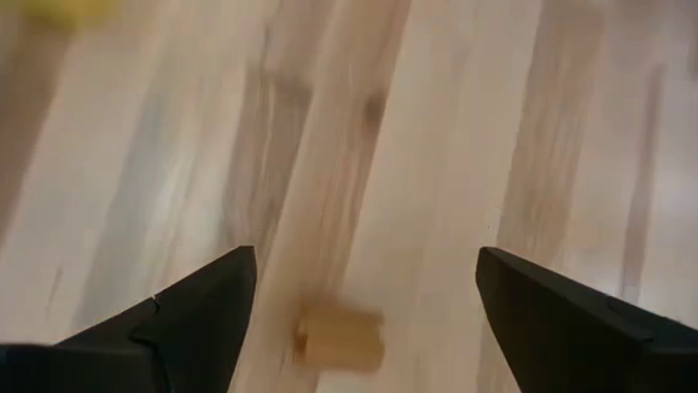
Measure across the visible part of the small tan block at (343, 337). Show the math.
True span ≈ 4.4 cm
Opposite edges: (295, 333), (381, 341)
Apparent span = √((381 − 295)² + (341 − 333)²) = 86 px
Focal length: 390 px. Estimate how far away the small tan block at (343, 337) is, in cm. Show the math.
Distance = focal length × true span / apparent span = 390 × 4.4 / 86 = 20.0 cm
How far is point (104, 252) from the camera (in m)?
0.20
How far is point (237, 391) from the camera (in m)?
0.21
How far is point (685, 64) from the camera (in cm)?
27.7
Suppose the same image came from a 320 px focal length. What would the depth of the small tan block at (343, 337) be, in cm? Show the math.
Distance = focal length × true span / apparent span = 320 × 4.4 / 86 = 16.4 cm
